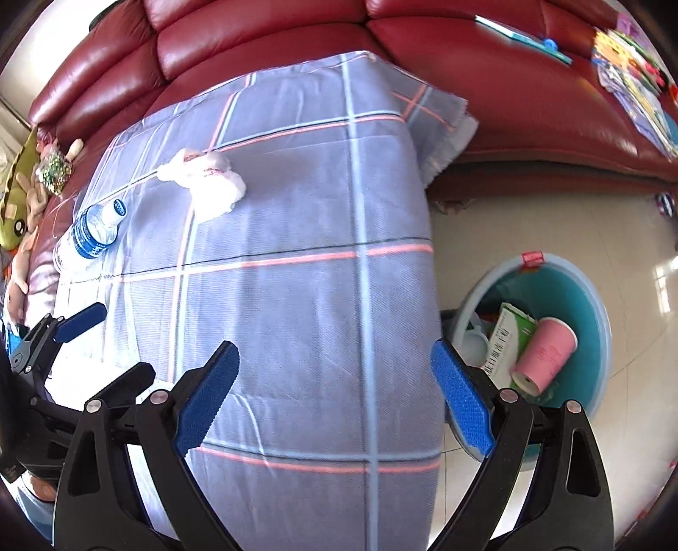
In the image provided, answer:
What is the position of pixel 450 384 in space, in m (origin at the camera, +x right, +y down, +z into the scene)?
(0.046, 0.045, 0.091)

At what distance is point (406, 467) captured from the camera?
140 mm

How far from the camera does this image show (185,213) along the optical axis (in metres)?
0.239

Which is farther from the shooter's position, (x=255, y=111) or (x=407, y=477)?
(x=255, y=111)

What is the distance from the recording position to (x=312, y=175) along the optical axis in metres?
0.223

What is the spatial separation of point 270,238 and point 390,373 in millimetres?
140

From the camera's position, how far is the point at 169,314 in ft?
0.676

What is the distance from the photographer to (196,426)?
0.066 meters

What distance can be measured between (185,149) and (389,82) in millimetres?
316

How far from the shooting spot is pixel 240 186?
213 mm

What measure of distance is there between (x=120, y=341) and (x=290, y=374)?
0.681 ft

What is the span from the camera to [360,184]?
21.1cm

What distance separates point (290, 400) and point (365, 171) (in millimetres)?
194

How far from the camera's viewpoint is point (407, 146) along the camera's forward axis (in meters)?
0.220

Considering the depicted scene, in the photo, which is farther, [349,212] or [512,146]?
[512,146]

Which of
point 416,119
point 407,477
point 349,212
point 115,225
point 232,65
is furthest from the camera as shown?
point 232,65

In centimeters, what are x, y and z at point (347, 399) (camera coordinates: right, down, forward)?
(0.8, 8.5, 16.3)

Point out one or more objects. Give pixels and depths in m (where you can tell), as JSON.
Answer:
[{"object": "red leather sofa", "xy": [508, 85], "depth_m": 0.321}, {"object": "plastic water bottle", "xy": [91, 235]}, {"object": "crumpled white plastic bag", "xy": [208, 180], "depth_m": 0.202}, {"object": "checked grey cloth", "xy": [296, 254], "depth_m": 0.201}, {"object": "shiny tiled floor", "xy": [551, 224], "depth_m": 0.624}, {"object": "pink cup", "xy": [546, 356], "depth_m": 0.223}]
